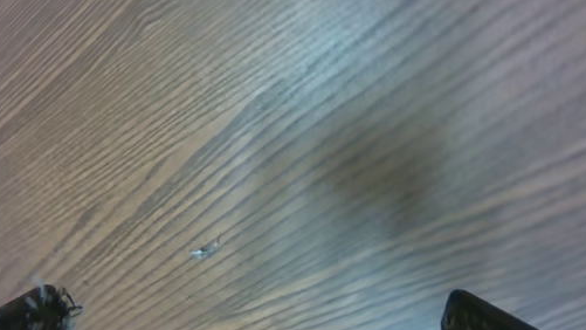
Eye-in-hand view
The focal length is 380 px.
How far back from the lens is pixel (179, 144) (m)? Answer: I'd say 0.259 metres.
How far back from the lens is pixel (559, 314) (m)? Answer: I'd say 0.236 metres.
How far back from the lens is pixel (452, 90) (m)? Answer: I'd say 0.229 metres.
How far back from the lens is pixel (517, 328) (m)? Answer: I'd say 0.075 metres.
How far back from the lens is pixel (385, 246) (m)? Answer: I'd say 0.246 metres.
